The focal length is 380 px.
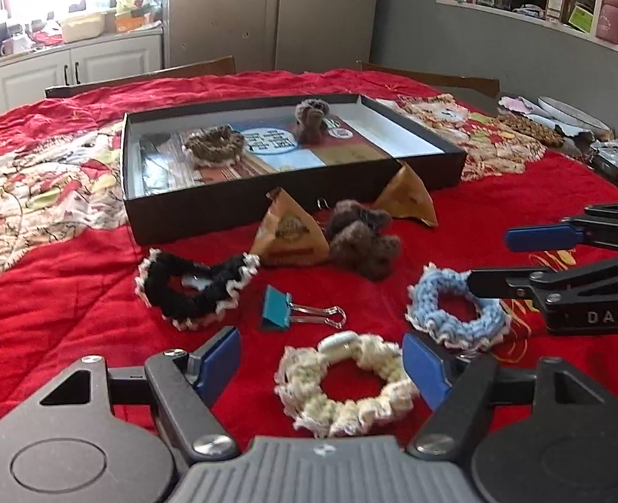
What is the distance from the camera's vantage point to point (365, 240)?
9.47 inches

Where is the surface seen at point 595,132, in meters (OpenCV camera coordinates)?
(0.684, -0.283, 0.690)

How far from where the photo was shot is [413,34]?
4.568 ft

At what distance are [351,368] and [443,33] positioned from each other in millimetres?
1483

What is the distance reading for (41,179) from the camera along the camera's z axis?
13.22 inches

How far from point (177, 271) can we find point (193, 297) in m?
0.03

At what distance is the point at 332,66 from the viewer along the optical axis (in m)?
1.57

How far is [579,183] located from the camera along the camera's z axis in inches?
16.92

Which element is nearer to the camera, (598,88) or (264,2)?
(598,88)

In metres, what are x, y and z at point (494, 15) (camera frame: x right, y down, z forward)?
(0.631, -0.811, 1.008)

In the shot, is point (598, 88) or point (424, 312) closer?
point (424, 312)

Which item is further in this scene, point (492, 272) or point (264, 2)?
point (264, 2)

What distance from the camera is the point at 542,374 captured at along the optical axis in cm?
8.0

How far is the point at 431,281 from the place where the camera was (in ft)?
0.74

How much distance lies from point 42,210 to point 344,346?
0.30 m

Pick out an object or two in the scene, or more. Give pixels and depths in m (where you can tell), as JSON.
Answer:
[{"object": "brown scrunchie", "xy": [215, 148], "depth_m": 0.364}, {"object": "teal binder clip", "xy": [279, 309], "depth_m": 0.220}, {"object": "cream scrunchie", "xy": [346, 389], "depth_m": 0.181}, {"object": "black scrunchie", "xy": [192, 289]}, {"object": "brown fuzzy clip", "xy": [361, 237], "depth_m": 0.239}, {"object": "black box tray", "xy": [211, 206], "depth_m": 0.270}]

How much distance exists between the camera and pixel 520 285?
0.610 feet

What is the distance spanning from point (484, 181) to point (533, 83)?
2.868 feet
